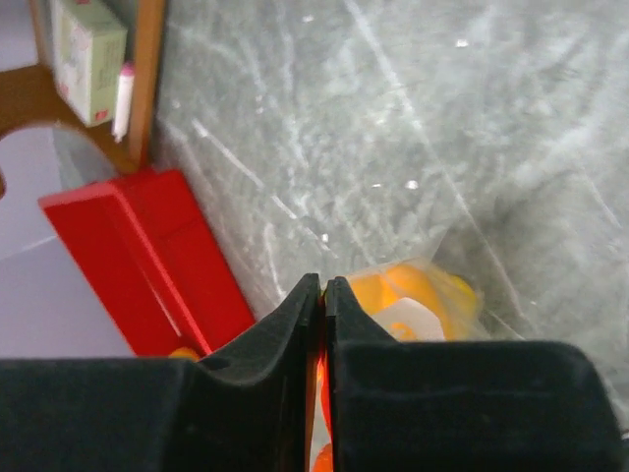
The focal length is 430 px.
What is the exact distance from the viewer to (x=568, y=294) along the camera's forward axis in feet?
0.848

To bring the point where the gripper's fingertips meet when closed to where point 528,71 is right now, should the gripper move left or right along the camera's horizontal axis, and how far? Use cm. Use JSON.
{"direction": "right", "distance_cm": 10.7}

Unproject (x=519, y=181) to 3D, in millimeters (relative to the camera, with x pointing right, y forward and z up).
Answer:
(121, 244, 32)

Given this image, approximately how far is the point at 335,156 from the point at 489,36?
14.1 cm

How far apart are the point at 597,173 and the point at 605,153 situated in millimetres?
12

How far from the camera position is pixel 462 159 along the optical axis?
261 mm

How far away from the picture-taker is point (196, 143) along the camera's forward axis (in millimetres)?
436

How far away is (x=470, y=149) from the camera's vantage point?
0.254 metres

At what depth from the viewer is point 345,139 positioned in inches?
12.31

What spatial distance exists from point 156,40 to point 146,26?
13 mm

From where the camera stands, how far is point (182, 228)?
473 millimetres

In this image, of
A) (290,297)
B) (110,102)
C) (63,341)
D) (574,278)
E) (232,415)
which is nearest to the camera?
(232,415)

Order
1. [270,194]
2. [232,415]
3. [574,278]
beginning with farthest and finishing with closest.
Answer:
[270,194] → [574,278] → [232,415]

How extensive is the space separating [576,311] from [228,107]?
314 mm

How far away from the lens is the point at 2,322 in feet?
2.473

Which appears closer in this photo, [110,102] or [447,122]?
[447,122]

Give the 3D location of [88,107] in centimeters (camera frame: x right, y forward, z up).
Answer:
(-21.8, 42.4, 12.4)

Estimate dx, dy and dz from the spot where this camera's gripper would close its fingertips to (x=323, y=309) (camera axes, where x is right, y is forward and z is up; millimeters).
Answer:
(-1, -29, -3)

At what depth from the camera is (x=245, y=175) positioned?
0.412 meters

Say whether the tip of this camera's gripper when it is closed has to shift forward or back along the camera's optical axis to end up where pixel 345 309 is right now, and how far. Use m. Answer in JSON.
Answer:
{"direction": "back", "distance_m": 0.040}

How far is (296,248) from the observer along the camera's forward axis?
418 millimetres

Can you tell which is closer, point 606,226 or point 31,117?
point 606,226

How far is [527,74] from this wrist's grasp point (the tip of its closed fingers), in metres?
0.162

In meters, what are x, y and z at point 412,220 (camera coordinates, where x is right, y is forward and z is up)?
(0.072, 0.310, 0.011)

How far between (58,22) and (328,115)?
26.0 cm

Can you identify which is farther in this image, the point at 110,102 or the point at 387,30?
the point at 110,102

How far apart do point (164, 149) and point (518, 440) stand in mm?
498
